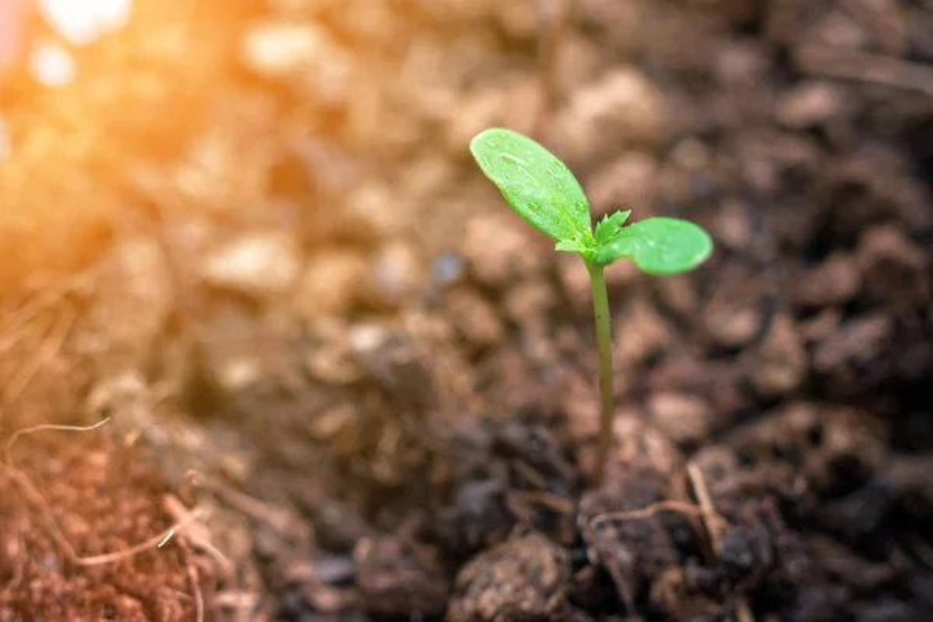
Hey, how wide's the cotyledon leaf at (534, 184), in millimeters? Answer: about 10 mm
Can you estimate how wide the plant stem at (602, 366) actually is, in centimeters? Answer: about 0.2 cm
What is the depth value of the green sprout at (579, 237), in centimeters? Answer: about 19.7 cm
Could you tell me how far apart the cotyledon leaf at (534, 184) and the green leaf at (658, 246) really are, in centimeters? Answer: about 2.3 cm
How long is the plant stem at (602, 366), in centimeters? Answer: about 3.5 cm
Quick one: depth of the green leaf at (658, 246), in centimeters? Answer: about 18.6 cm
